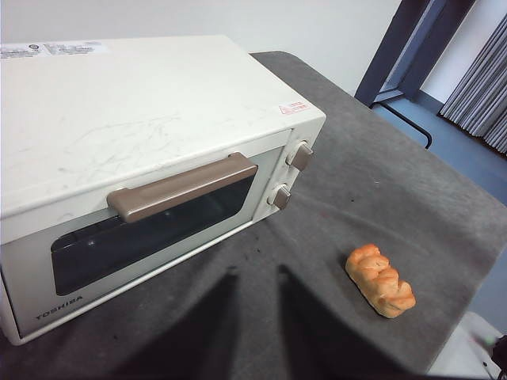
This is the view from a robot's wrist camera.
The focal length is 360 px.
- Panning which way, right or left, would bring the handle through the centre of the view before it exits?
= left
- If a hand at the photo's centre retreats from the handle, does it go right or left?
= right
